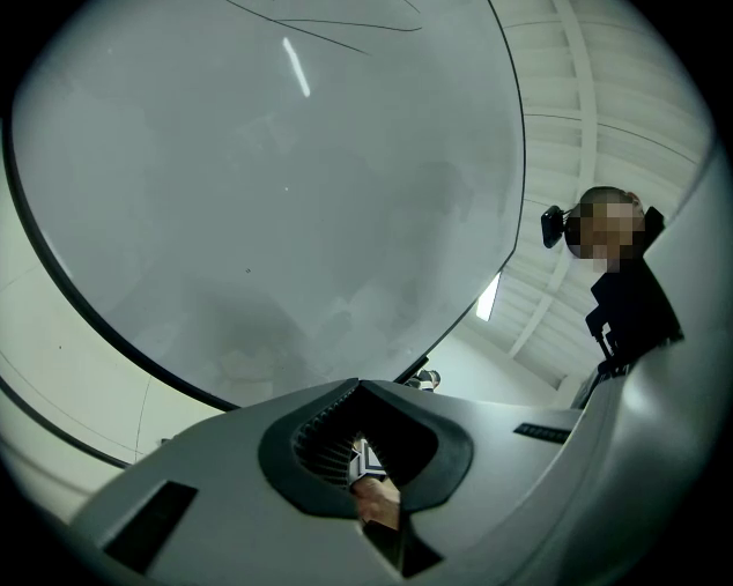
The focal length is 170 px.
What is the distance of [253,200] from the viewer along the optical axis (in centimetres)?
9.4

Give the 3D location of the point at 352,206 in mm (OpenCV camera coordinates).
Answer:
(-12, -72, 136)

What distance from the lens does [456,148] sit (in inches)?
6.53

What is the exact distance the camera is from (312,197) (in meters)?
0.115

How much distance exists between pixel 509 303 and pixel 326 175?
2.632m

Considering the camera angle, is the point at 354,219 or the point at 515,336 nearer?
the point at 354,219

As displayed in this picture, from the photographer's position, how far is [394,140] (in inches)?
4.90

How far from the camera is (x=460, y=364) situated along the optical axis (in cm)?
232.5

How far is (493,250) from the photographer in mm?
374

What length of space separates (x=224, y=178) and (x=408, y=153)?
155mm

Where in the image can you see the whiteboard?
(263, 170)

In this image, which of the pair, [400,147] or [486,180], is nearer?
[400,147]

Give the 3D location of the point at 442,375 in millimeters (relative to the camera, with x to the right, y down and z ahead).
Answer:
(1106, 1201, 2308)

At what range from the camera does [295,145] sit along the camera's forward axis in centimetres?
9.0

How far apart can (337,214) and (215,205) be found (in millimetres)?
87

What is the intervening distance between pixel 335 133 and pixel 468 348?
3015mm

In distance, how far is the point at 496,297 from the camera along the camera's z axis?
2068 mm

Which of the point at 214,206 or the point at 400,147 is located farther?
the point at 400,147
